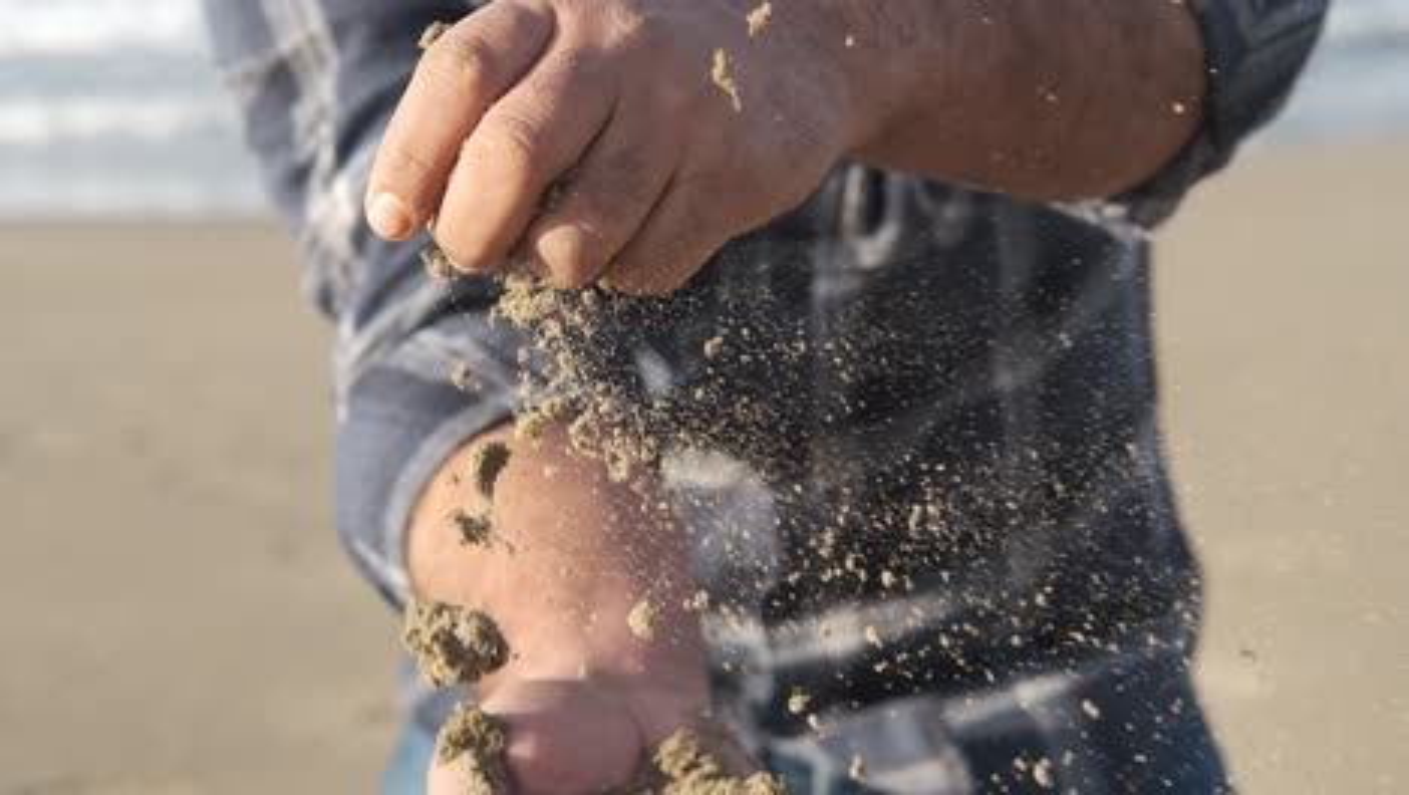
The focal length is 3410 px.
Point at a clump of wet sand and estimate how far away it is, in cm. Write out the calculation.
Pixel: (453, 642)
Endpoints: (404, 627), (507, 660)
Apparent size = sqrt((507 - 404)**2 + (660 - 627)**2) = 108 px
Real size ~ 3.0 cm
Depth = focal length * real size / apparent size = 3410 * 3.0 / 108 = 94.7 cm
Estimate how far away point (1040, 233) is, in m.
1.16
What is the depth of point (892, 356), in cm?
103.8
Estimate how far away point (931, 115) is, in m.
1.00
